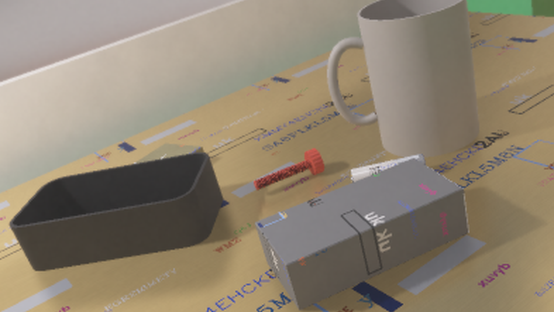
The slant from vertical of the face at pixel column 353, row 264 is 0°.
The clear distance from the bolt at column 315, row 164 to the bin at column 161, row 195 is 3.4 centimeters.
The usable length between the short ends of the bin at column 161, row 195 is 16.0 centimeters.
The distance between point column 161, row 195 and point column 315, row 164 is 15.5 centimeters.
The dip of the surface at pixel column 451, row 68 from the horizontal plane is 90°.
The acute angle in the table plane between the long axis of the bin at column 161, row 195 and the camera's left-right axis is 6°.
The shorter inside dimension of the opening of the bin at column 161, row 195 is 8.5 centimeters.
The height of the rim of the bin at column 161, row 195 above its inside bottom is 4.3 centimeters.
